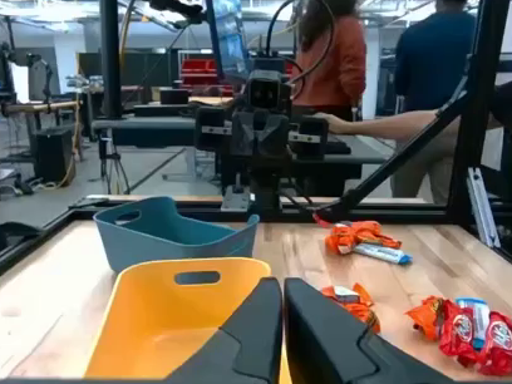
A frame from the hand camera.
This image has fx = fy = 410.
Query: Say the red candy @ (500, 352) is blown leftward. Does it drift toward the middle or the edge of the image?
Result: The middle
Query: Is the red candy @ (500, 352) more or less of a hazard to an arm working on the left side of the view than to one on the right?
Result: Less
